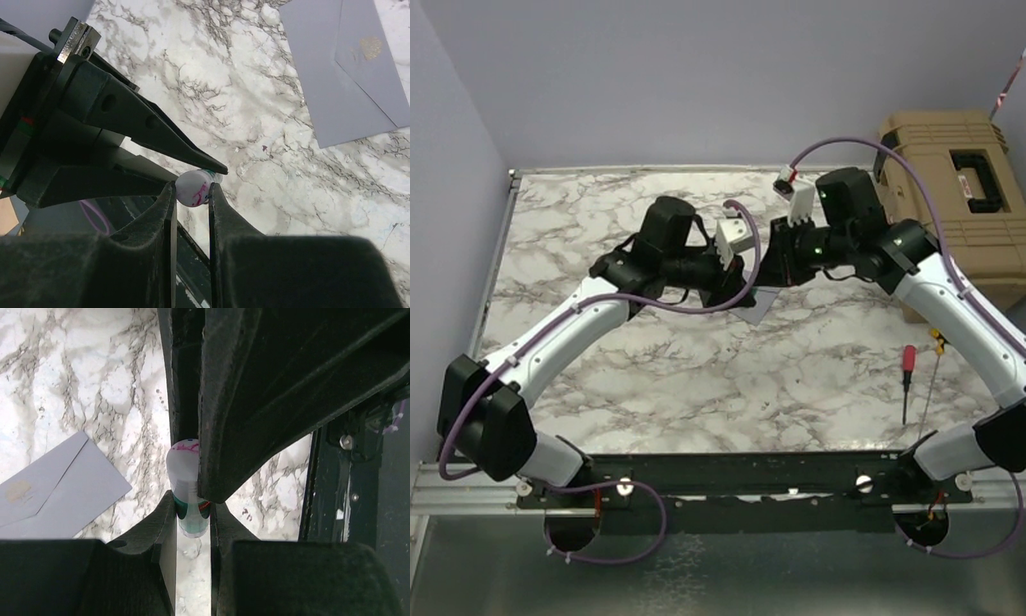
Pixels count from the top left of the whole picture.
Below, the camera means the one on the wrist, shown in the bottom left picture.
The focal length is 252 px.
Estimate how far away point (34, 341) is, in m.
0.38
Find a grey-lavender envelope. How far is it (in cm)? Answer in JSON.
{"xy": [54, 490], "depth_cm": 32.9}
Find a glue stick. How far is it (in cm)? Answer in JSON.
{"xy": [186, 481], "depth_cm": 9.9}
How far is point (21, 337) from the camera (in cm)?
37.2
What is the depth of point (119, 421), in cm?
37.4
